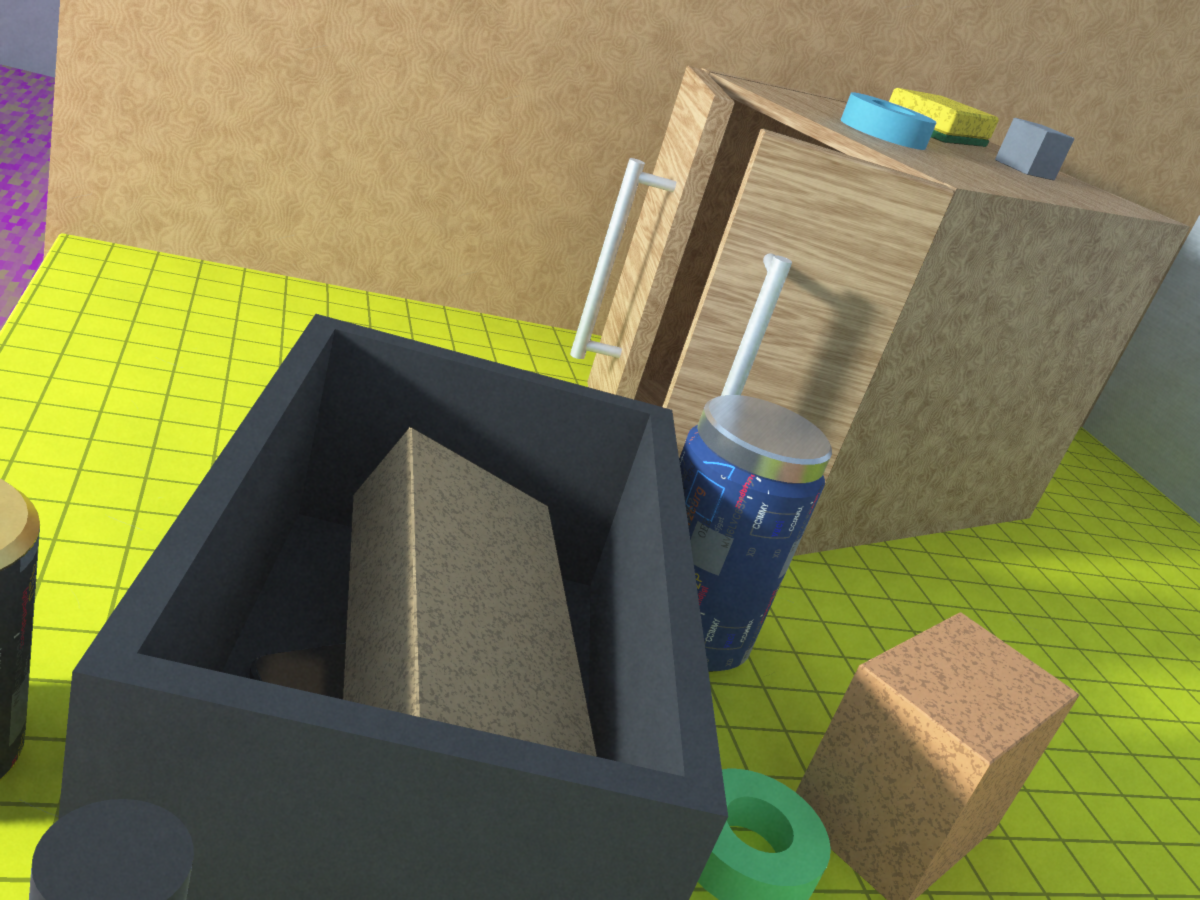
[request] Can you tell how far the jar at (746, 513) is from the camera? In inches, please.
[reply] About 21.7 inches
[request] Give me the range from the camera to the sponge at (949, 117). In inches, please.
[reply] About 32.7 inches
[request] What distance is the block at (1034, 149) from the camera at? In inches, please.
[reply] About 31.7 inches
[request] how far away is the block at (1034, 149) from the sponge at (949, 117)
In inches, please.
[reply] About 2.7 inches
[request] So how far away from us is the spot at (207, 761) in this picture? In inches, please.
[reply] About 12.9 inches
